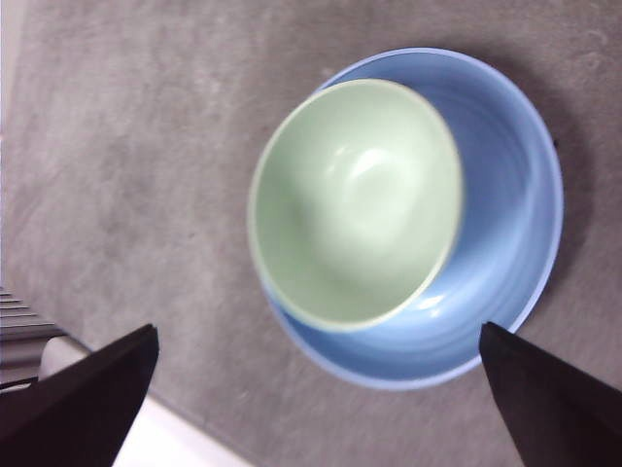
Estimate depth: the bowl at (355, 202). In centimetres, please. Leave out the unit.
29.8
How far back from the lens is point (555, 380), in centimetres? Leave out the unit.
8.9
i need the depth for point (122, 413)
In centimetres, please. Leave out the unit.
10.5
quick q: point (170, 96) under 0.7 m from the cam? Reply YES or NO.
YES
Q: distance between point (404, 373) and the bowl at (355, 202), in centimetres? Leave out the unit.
11.3
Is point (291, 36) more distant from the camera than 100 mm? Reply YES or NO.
YES
